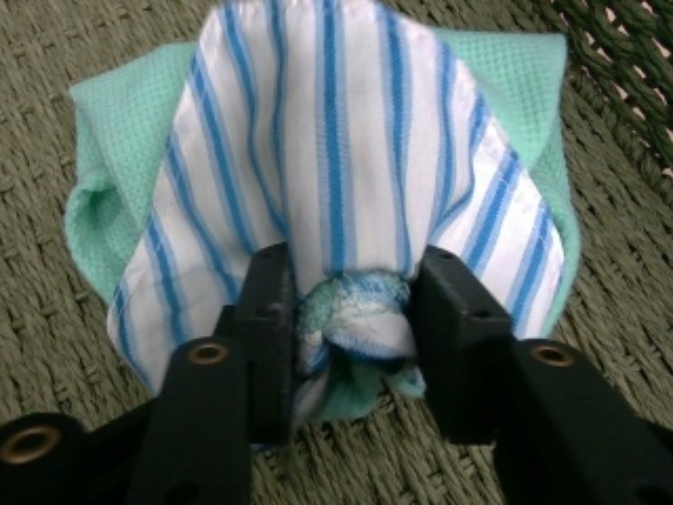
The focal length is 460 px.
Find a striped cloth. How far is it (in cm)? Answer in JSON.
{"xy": [339, 154], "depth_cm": 9.1}
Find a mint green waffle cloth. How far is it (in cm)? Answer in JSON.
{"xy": [127, 99], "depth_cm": 12.8}
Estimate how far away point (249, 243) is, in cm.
10.6
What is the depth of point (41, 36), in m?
0.18
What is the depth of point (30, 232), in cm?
15.9
